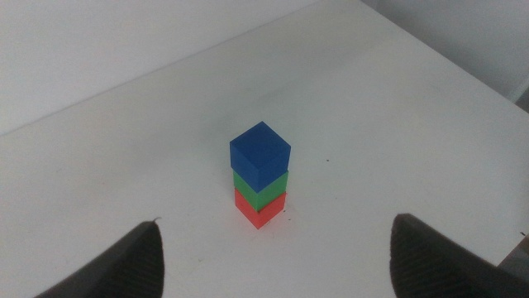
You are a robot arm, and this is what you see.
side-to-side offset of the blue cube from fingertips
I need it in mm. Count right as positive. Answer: -8
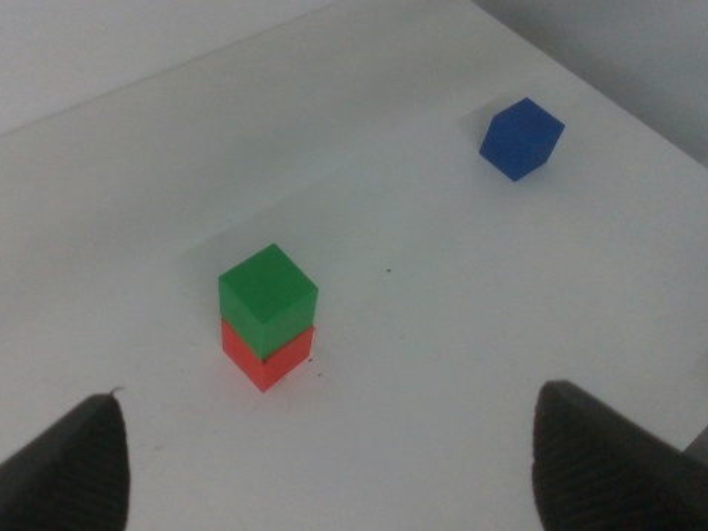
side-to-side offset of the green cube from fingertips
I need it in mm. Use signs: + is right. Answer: -31
